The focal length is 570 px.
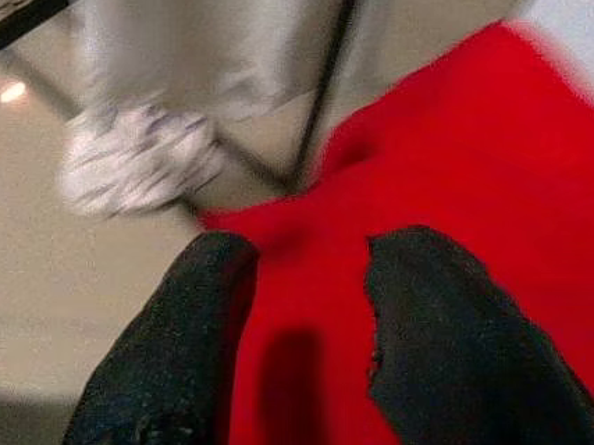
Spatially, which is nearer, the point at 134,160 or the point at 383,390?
the point at 383,390

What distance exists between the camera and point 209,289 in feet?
0.250

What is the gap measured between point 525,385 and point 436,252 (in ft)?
0.087

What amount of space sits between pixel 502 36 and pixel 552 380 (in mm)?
182

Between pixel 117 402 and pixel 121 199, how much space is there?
865 millimetres

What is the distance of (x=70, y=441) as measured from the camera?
0.060 m

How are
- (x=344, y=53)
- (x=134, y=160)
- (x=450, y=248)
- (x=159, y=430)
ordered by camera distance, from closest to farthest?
1. (x=159, y=430)
2. (x=450, y=248)
3. (x=344, y=53)
4. (x=134, y=160)

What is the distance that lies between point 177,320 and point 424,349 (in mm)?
34

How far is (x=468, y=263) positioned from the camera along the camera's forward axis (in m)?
0.083

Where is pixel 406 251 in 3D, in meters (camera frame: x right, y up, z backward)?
(0.017, -0.005, -0.089)

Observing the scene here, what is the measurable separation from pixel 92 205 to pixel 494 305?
2.935 ft

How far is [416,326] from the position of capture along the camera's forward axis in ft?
0.267

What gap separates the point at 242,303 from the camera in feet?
0.274

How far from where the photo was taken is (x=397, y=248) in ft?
0.300

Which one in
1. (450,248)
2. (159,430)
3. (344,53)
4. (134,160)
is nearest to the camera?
(159,430)

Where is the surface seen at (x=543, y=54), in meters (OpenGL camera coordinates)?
(0.089, 0.061, -0.203)

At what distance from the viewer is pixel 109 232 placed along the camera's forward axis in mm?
882

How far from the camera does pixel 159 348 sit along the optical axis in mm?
66

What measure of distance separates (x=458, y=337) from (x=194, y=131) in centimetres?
90.3

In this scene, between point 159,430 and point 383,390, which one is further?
point 383,390

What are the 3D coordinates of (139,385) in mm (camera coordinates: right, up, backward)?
(-18, -18, -62)

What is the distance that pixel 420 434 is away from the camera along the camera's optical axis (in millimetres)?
79

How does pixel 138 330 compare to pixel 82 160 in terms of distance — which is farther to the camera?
pixel 82 160
